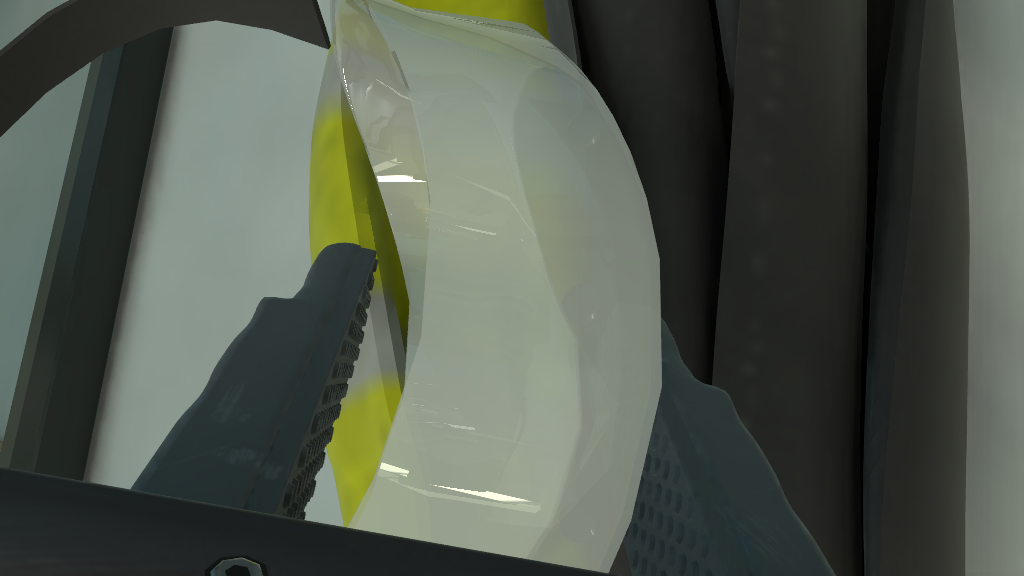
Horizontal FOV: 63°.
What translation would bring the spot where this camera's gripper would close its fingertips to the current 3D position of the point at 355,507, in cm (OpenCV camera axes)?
(-7.6, 10.6, 25.3)

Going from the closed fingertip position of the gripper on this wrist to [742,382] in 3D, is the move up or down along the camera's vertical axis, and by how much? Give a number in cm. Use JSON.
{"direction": "down", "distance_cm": 2.8}

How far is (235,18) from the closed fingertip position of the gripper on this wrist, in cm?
9.4

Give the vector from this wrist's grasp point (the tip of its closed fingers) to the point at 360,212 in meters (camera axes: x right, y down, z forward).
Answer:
(-0.077, -0.049, 0.274)

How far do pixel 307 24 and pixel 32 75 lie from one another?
0.217 ft

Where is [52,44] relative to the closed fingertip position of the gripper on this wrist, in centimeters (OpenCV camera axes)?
(-9.9, -6.4, 0.6)

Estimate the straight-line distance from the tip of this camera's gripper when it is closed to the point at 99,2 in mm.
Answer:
112

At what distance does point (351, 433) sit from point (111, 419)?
57.5 cm

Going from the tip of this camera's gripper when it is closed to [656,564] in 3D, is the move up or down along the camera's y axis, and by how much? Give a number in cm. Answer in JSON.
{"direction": "down", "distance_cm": 3.2}

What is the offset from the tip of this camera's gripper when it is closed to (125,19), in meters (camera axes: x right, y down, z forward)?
(-0.084, -0.071, 0.010)

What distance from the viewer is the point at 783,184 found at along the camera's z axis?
32.6cm

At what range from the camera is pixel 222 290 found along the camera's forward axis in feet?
2.734

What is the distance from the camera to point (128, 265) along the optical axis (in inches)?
38.01

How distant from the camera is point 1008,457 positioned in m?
0.393

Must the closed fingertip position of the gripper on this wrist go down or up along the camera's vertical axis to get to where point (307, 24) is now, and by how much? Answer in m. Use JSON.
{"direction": "up", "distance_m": 0.068}

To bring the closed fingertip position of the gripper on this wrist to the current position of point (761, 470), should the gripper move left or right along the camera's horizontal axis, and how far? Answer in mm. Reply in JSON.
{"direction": "right", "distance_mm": 43}

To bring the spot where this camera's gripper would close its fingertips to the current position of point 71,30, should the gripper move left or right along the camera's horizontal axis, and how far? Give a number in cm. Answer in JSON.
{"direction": "left", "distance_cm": 9.5}

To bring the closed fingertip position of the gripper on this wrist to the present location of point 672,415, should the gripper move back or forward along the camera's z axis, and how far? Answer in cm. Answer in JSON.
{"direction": "back", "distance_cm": 4.9}

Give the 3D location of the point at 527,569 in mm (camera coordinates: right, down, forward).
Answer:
(1, 25, 74)
